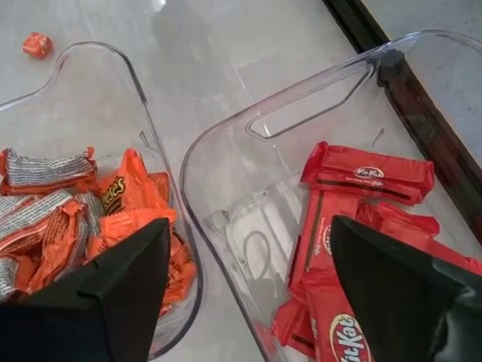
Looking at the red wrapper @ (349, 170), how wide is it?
That'd be about 1.2 inches.
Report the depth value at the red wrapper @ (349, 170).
It's about 8.9 inches away.
